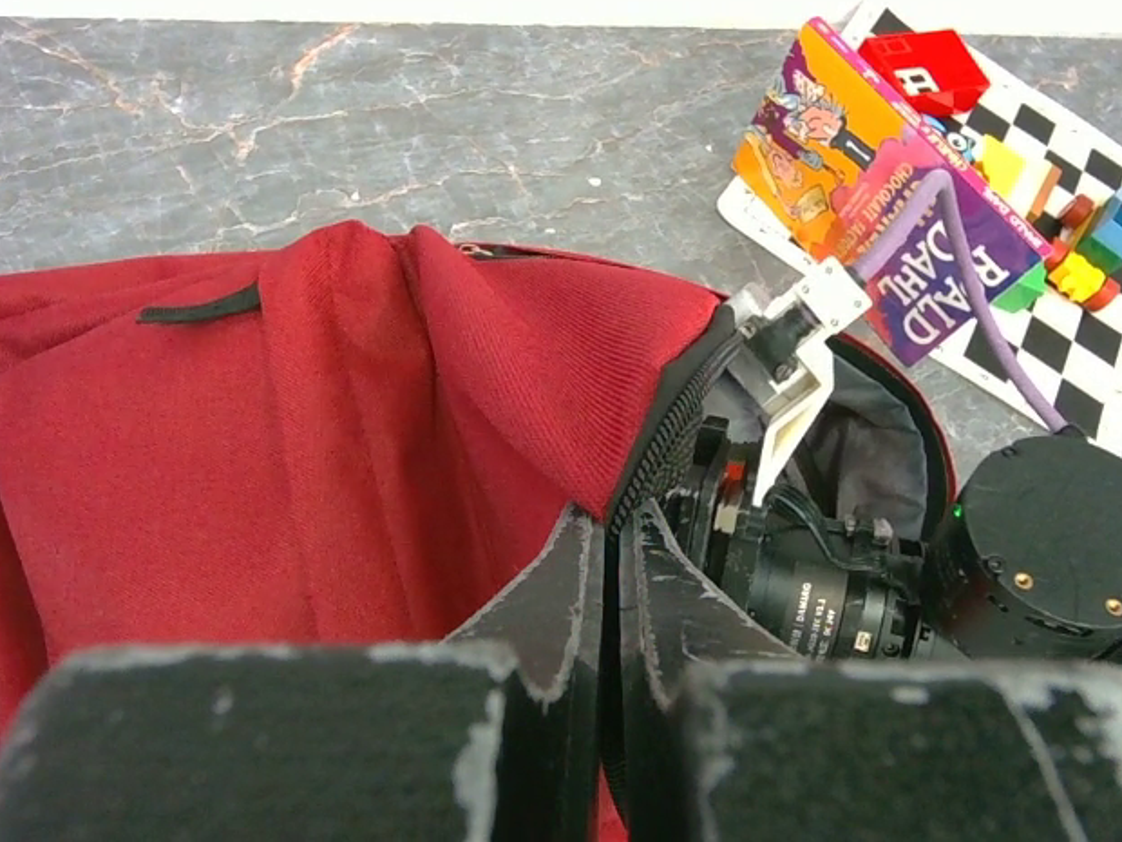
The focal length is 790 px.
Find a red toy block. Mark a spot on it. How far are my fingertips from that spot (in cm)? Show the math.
Where the fingertips would meet: at (615, 507), depth ≈ 14.9 cm
Red toy block: at (925, 62), depth ≈ 66.1 cm
Ahead = object depth - fingertip depth = 66.1 - 14.9 = 51.2 cm
Right of the fingertips ≈ 25.6 cm
Down from the fingertips ≈ -31.3 cm
Total distance = √(ahead² + right² + down²) = √(51.2² + 25.6² + (-31.3)²) = 65.2 cm
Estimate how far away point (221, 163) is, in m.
0.47
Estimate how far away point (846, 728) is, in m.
0.03
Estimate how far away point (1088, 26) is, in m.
0.77
